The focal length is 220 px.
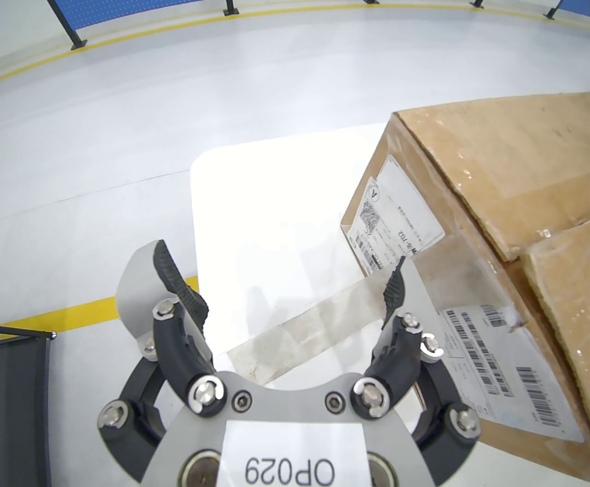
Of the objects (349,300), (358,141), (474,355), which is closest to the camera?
(474,355)

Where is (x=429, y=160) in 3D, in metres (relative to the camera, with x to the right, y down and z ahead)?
(0.093, -0.057, 0.139)

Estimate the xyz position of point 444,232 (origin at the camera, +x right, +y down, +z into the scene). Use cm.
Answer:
(10.3, -1.0, 13.9)

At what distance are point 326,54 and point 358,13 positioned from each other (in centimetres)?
88.0

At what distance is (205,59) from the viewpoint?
1562mm

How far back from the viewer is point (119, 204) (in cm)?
106.9

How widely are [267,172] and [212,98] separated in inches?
55.81

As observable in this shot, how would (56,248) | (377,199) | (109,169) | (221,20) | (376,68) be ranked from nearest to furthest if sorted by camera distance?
(377,199) → (56,248) → (109,169) → (376,68) → (221,20)

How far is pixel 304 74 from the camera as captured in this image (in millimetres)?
1482

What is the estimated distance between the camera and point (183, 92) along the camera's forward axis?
140.6 cm

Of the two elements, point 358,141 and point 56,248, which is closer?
point 358,141

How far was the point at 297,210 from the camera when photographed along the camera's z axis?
306 millimetres

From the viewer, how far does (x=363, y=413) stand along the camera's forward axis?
5.3 cm

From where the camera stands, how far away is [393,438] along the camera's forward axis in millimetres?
50

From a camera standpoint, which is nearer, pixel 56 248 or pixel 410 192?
pixel 410 192

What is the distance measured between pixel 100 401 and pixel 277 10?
304.7 centimetres

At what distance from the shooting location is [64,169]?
115.9 centimetres

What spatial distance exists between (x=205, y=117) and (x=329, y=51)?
111.9 centimetres

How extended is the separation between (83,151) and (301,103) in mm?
1334

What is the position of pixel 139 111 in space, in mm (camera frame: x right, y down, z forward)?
(-924, -863, 1337)

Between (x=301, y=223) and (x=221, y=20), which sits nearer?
(x=301, y=223)

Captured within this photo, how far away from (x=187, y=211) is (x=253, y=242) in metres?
0.892

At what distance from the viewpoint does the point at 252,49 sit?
5.300 ft
